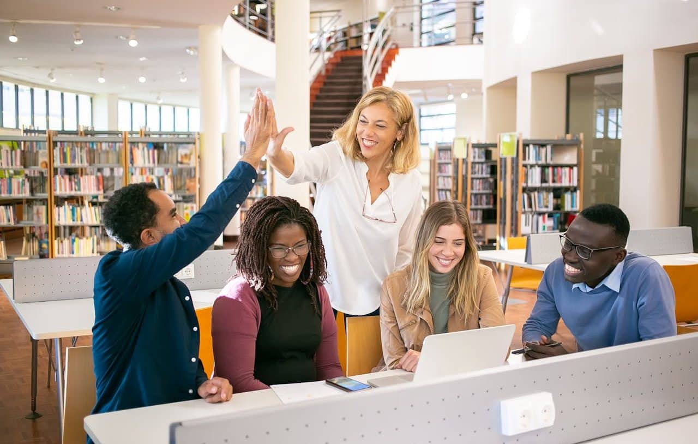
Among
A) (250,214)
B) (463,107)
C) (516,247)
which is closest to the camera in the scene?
(250,214)

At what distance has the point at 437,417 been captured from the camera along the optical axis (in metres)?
1.46

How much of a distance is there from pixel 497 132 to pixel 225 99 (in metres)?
5.72

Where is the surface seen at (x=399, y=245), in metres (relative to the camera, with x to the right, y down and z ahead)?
(0.21, 0.10, 2.84)

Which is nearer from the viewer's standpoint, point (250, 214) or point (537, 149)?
point (250, 214)

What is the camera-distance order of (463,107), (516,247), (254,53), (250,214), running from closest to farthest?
(250,214) < (516,247) < (254,53) < (463,107)

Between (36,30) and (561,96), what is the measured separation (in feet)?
27.6

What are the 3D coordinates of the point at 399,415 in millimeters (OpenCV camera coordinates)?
(105, 399, 1400)

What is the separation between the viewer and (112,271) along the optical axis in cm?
190

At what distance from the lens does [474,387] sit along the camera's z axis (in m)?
1.50

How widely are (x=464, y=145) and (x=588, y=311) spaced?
9166 mm

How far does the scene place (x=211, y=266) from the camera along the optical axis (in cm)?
399

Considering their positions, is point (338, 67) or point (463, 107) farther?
point (463, 107)

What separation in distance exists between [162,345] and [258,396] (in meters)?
0.32

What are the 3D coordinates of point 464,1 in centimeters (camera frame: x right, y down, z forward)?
(254, -485, 1500)

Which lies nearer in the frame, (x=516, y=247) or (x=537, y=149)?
(x=516, y=247)

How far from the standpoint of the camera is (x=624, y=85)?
9.27m

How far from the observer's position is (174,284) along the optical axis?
208 centimetres

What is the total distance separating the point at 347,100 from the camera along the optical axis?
44.0ft

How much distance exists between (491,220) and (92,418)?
11109 mm

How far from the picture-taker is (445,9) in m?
17.9

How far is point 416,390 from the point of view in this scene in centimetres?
142

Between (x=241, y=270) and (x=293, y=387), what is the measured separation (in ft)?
1.55
